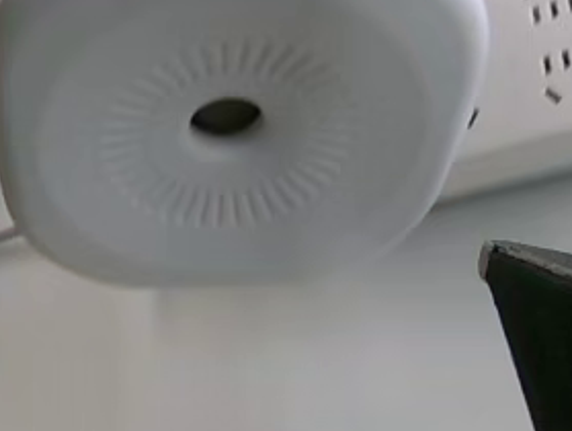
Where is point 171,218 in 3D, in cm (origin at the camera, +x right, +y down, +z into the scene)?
(-1.5, 0.1, 10.6)

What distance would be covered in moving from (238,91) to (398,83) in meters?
0.02

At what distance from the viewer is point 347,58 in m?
0.09

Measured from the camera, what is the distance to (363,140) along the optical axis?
103 mm

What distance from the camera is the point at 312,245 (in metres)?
0.11

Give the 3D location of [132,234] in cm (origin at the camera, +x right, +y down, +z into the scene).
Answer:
(-2.1, 0.3, 10.6)

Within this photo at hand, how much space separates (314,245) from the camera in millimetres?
113

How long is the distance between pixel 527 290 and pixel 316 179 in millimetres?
28

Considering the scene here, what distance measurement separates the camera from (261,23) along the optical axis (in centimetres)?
8.6

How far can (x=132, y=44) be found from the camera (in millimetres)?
85

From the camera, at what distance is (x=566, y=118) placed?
1.021 ft

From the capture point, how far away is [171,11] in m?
0.08

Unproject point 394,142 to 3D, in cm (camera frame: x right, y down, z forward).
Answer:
(1.3, -0.9, 10.4)

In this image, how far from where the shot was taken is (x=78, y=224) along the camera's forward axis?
103mm

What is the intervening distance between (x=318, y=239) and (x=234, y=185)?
0.049 feet
